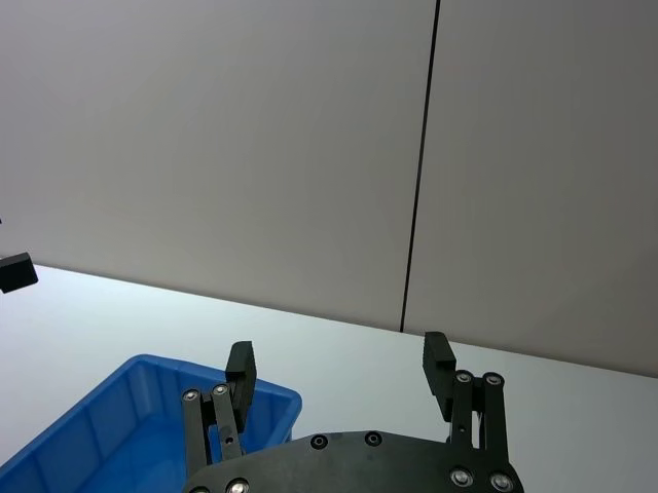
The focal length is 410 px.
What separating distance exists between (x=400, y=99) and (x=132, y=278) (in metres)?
0.512

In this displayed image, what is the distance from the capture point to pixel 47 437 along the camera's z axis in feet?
1.002

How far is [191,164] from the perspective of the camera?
22.19 inches

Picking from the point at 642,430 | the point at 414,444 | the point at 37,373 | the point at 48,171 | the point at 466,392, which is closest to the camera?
the point at 414,444

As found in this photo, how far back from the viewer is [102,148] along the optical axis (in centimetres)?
59.4

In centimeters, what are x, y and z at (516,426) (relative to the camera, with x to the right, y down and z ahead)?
(19.4, 18.5, 41.2)

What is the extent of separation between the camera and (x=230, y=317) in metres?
0.581

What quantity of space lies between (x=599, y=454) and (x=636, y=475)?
0.028 m

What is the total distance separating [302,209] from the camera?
543 mm

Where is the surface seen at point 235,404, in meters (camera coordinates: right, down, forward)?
(-0.033, 0.057, 0.145)

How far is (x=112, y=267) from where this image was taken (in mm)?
676

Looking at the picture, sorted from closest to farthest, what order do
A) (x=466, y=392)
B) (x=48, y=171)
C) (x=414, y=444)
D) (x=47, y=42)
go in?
1. (x=414, y=444)
2. (x=466, y=392)
3. (x=47, y=42)
4. (x=48, y=171)

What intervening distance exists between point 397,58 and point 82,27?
0.419m

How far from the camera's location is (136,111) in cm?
55.7

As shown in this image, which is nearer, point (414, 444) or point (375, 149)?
point (414, 444)

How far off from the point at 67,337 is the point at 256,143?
36.1cm

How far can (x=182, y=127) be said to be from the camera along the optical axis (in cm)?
54.7

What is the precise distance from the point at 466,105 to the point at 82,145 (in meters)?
0.542

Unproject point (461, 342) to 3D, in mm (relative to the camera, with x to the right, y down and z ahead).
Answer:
(182, 130, 547)

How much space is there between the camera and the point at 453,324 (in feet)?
1.773

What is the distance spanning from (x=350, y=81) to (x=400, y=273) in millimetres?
248

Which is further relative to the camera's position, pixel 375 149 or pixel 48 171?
pixel 48 171

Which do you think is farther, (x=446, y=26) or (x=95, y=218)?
(x=95, y=218)
